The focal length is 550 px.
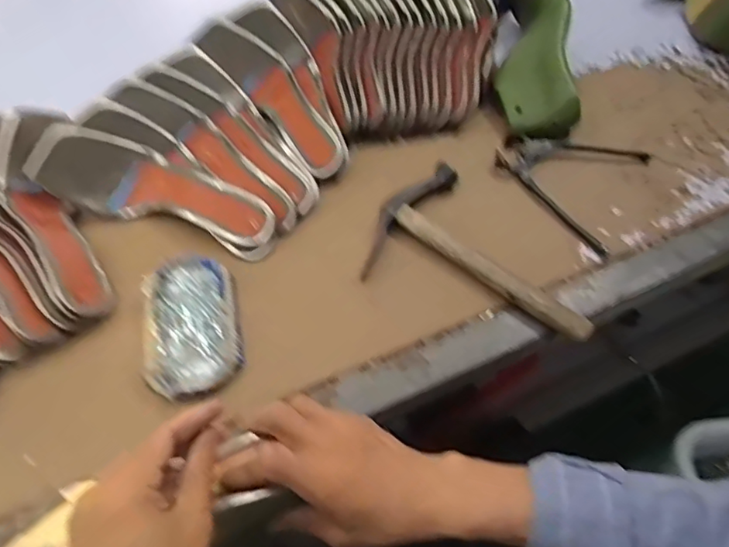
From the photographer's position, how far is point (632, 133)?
63.6 cm

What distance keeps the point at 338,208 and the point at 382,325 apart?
0.459 ft

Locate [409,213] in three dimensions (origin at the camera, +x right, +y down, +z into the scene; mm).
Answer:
(45, -60, 555)

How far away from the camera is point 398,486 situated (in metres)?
0.357

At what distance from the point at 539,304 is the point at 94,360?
0.397m

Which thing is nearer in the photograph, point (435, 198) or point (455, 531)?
point (455, 531)

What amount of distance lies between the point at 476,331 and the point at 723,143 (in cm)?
37.8

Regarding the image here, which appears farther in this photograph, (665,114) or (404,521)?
(665,114)

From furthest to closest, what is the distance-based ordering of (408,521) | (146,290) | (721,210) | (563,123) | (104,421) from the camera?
(563,123) → (721,210) → (146,290) → (104,421) → (408,521)

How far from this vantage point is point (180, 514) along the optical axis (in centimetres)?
29.2

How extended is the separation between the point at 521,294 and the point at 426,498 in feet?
0.720

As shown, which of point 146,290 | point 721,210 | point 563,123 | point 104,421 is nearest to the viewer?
point 104,421

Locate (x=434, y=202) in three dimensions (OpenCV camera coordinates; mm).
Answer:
(73, -74, 578)

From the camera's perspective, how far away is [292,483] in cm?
34.3

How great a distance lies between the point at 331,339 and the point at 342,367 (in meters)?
0.028

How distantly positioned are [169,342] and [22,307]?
0.124 metres

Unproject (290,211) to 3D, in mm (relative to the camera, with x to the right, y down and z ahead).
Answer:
(-76, -63, 564)

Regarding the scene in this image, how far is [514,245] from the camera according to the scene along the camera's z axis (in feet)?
1.793

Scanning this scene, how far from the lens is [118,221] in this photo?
570 mm

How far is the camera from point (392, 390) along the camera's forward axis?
0.470m

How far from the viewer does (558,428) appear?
2.802ft

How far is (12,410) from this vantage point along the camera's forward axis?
46.0 centimetres
